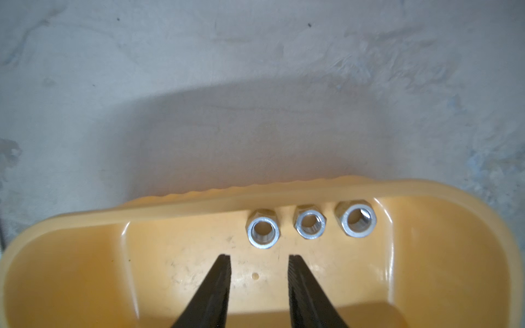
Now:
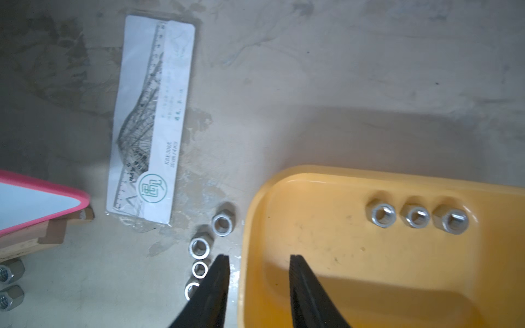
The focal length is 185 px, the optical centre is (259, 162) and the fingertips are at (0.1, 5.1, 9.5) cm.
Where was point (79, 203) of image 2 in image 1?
out of view
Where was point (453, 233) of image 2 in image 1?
[357, 236]
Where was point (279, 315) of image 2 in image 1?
out of view
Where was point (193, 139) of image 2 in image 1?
[5, 180]
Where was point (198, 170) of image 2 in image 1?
[26, 220]
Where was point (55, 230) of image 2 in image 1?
out of view
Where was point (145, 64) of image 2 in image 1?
out of view
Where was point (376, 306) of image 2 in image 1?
out of view
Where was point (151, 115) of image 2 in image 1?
out of view
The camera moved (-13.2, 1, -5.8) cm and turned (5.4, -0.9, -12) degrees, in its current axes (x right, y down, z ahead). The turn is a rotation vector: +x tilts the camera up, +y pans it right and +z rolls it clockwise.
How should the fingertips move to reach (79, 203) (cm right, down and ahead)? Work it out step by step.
In image 1: out of view, so can't triangulate
Estimated depth: about 16.4 cm
Right of the camera: about -16.1 cm
Down from the camera: about 3.4 cm
From the fingertips = (right, down, depth) - fingertips = (-16.1, 3.4, 16.4) - (0.1, 5.1, 9.5) = (-16.2, -1.7, 6.9) cm
Between the fingers? no
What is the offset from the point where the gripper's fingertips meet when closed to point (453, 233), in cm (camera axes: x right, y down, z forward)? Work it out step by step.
In image 1: (357, 236)
Lens distortion: small
With the camera's turn undone = (357, 236) rotated by (-5.4, 0.9, 12) degrees = (345, 278)
Shift in x = 345 - 453 = -108 px
Pixels from centre = 345 - 259 = 86 px
Depth = (focal length * move right - pixels from centre * move ahead) / shift = (185 * (-13.2) - 86 * (-5.8)) / (-108) = (-2442 - (-498.8)) / (-108) = -1943.2 / (-108) = 18.0 cm
Right of the camera: about 19.0 cm
Down from the camera: about 6.4 cm
From the fingertips = (right, down, depth) - fingertips = (19.0, 6.4, 18.0) - (0.1, 5.1, 9.5) = (18.9, 1.3, 8.5) cm
Between the fingers? no
